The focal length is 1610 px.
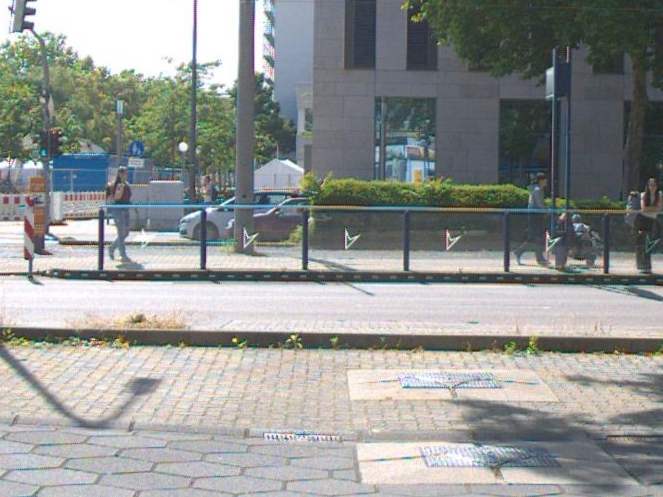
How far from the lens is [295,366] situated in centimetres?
1353

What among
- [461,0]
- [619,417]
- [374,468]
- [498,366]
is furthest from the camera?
[461,0]

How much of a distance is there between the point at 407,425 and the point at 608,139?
181 feet

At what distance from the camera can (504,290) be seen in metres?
26.6

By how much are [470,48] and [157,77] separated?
2556 cm

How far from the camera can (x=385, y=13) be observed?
64.8 metres

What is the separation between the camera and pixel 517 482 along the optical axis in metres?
8.93

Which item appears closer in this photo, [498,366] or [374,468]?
[374,468]

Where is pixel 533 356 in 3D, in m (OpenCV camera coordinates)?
(1.77, 0.90, 14.20)

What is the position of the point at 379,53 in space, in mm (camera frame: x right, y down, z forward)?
(1922, -7505, 64848)

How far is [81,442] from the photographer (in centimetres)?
995

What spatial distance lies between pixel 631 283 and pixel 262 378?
16.4m

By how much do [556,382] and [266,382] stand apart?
2.30 m

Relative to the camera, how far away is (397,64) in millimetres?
64841

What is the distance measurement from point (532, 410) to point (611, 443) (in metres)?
1.19

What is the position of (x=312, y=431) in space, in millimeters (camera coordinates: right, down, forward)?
(-123, 1146, 10664)

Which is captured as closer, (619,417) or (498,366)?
(619,417)

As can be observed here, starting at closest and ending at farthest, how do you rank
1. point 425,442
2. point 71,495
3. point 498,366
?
1. point 71,495
2. point 425,442
3. point 498,366

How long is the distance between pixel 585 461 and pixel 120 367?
4833 mm

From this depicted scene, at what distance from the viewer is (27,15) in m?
45.1

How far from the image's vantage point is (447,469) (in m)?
9.20

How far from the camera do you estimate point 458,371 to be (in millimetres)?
13222

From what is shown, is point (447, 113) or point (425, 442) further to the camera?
point (447, 113)
